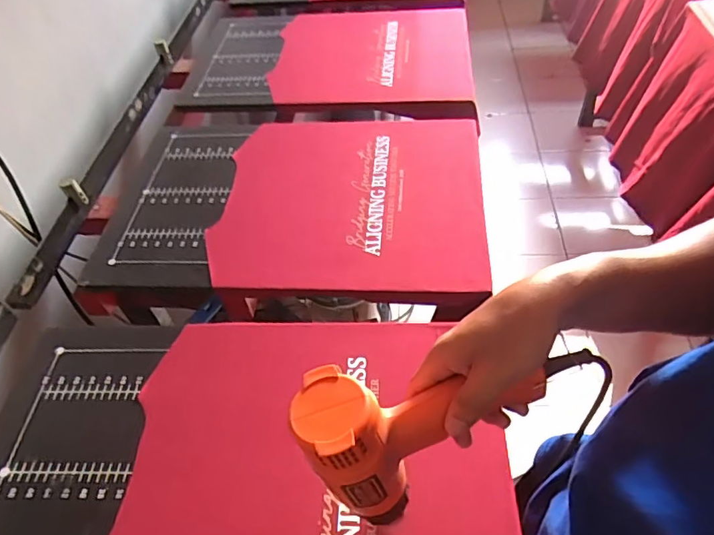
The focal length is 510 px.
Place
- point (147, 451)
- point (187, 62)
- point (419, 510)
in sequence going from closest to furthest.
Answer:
point (419, 510)
point (147, 451)
point (187, 62)

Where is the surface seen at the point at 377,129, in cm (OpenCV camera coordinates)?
(3.9, -25.7, 97.9)

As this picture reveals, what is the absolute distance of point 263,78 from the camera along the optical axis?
45.14 inches

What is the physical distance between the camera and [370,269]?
73.9 cm

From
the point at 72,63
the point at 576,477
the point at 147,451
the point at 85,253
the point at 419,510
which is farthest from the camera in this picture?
the point at 72,63

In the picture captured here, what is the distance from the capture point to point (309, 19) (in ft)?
4.550

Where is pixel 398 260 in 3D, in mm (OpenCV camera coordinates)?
(60, -8, 743)

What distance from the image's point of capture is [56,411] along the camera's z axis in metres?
0.614

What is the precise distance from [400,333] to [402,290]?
0.079 meters

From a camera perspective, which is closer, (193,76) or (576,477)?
(576,477)

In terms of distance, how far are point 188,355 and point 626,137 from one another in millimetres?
1377

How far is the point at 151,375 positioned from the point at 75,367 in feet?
0.343

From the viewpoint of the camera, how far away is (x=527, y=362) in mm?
347

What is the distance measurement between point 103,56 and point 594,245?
6.278 feet

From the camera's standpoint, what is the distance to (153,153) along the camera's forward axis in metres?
0.990

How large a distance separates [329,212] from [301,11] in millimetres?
854

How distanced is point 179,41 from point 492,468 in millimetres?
1225

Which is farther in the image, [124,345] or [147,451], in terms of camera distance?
[124,345]

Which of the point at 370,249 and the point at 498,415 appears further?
the point at 370,249

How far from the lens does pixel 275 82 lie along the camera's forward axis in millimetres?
1107

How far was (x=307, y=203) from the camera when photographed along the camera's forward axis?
86.7 centimetres

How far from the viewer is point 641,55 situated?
5.239 ft

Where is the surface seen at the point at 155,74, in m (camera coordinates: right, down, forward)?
(-0.468, -0.444, 1.229)
